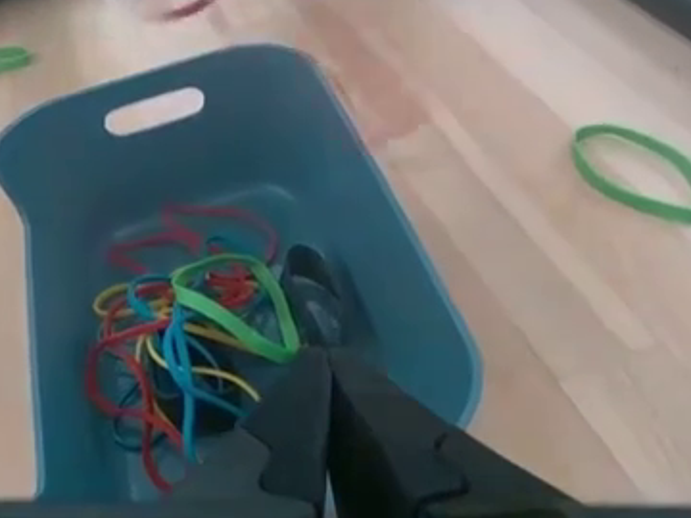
farther item, the spot at pixel x=89, y=463 vs the spot at pixel x=574, y=96:
The spot at pixel x=574, y=96.
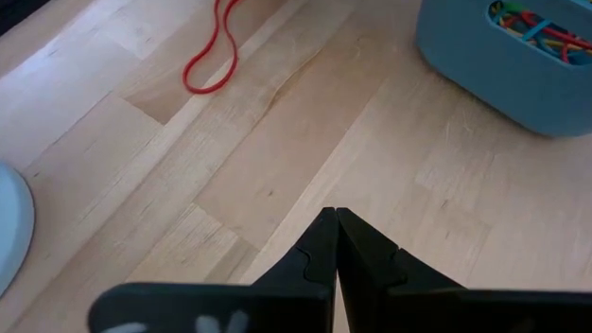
farther item, the spot at pixel x=432, y=70 vs the spot at pixel x=559, y=16:
The spot at pixel x=432, y=70.
